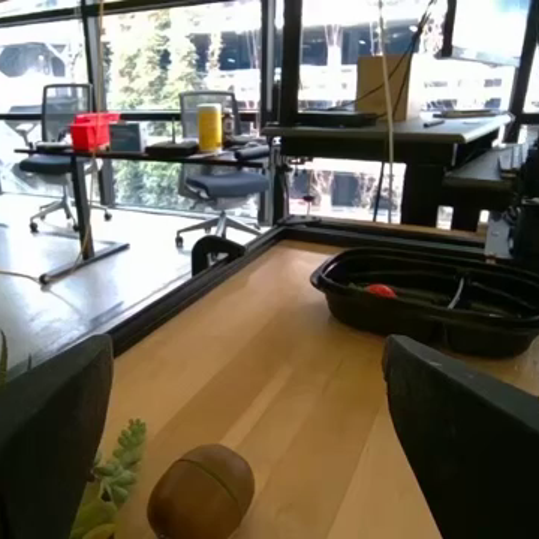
To point the jaws dead-on at the brown fruit, how much should they move horizontally and vertically in the end effector's frame, in cm? Roughly is fine.
1 left and 14 down
Camera distance of the brown fruit, in cm? Roughly is fine. Leave out the unit.
26
